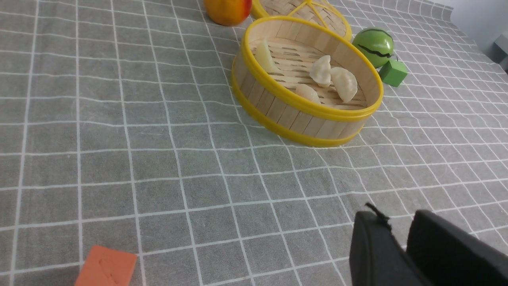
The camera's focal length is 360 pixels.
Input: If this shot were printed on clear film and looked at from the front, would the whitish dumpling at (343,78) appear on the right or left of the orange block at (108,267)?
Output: right
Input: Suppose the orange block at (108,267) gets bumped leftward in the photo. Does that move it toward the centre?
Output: no
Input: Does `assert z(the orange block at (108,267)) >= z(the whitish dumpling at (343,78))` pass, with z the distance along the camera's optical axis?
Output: no
